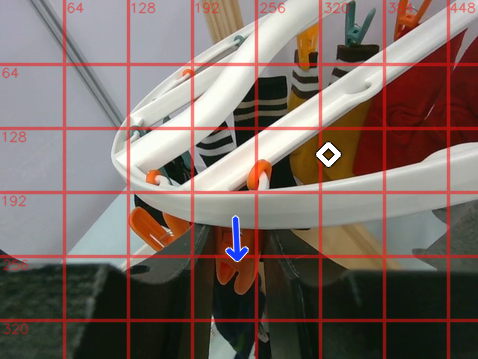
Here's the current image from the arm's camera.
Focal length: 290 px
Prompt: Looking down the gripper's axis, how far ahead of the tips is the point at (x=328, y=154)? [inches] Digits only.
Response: 7.2

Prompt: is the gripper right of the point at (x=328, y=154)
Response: No

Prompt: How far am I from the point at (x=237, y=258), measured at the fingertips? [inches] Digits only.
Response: 0.9

